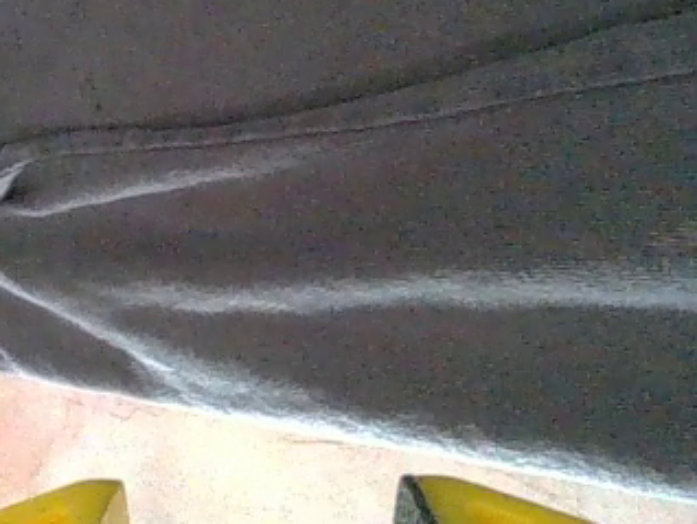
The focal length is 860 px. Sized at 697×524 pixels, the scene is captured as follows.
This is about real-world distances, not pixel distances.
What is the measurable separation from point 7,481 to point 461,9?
38.5 centimetres

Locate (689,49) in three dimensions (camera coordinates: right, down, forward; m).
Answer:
(0.055, -0.035, 0.144)

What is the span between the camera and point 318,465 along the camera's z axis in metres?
0.273

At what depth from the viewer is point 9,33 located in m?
0.253

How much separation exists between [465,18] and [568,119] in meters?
0.027

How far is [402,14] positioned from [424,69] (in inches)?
0.46

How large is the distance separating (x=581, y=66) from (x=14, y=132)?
195 millimetres

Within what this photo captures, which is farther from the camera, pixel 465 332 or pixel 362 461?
pixel 362 461

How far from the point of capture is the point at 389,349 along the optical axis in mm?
208

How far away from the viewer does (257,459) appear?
0.291m

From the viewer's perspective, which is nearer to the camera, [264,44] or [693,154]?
[693,154]

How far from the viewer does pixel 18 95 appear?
0.265 metres

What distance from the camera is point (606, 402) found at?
18.1 centimetres

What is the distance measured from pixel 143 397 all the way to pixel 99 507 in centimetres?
21.2

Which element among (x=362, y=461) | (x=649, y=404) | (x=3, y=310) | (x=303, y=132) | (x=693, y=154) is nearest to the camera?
(x=693, y=154)

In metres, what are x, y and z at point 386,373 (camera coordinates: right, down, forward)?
(0.009, 0.027, 0.212)

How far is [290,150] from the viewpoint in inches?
8.04

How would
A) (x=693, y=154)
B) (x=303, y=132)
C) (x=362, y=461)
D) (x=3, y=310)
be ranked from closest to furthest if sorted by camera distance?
(x=693, y=154)
(x=303, y=132)
(x=362, y=461)
(x=3, y=310)

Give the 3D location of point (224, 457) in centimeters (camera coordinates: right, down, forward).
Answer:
(-4.4, 6.8, 30.4)

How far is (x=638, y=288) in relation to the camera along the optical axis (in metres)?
0.166

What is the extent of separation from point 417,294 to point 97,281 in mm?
117

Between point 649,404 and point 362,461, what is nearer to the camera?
point 649,404

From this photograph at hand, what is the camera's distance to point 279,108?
0.660 feet
